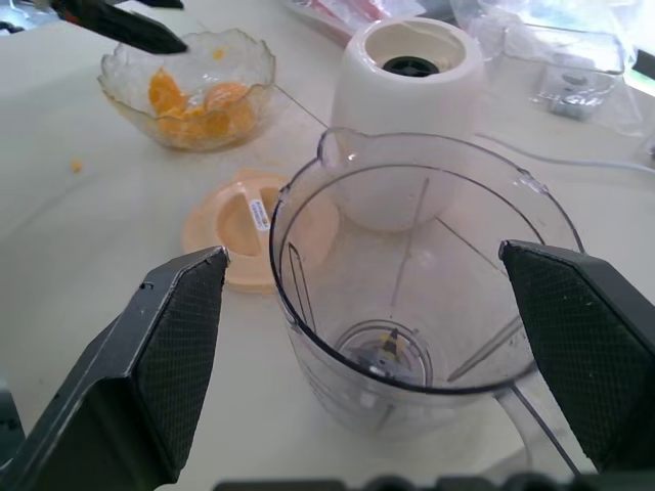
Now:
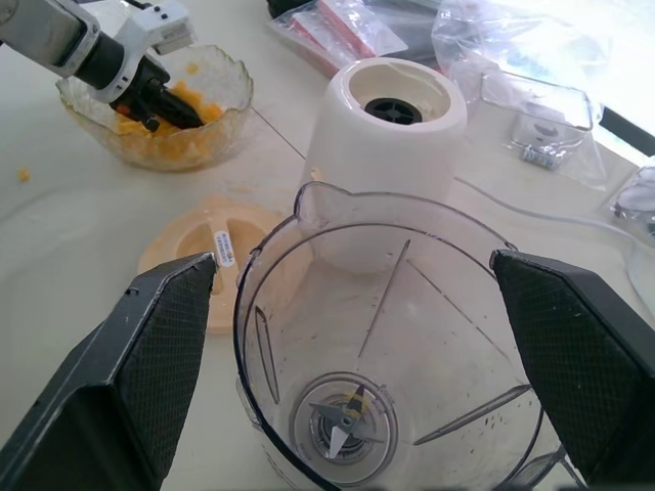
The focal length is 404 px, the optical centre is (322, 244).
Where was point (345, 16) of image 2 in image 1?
out of view
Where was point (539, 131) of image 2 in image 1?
[568, 81]
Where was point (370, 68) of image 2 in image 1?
[385, 28]
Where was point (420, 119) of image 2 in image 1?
[436, 72]
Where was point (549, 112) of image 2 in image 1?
[577, 60]
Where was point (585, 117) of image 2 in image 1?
[616, 61]
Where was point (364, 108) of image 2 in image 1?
[381, 67]
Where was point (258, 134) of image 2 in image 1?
[284, 110]
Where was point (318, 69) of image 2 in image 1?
[337, 42]
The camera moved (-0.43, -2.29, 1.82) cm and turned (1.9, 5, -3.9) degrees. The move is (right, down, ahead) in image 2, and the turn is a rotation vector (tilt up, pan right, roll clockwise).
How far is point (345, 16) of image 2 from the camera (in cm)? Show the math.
Same point in image 1: out of view, so can't triangulate
Depth ≈ 58.2 cm
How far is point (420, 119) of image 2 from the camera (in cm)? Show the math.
Same point in image 1: (436, 72)
Lens distortion: small
Without the rotation = (436, 72) rotated by (-1.9, -5, 3.9) degrees = (408, 98)
Shift in y = 98 − 119 = -21 px
Pixels from centre = 98 − 244 = -146 px
Depth = (focal length × move down − pixels from centre × move ahead) / shift = (404 × (-2.29) − (-146) × 1.82) / (-21) = (-925.16 − (-265.72)) / (-21) = -659.44 / (-21) = 31.4 cm
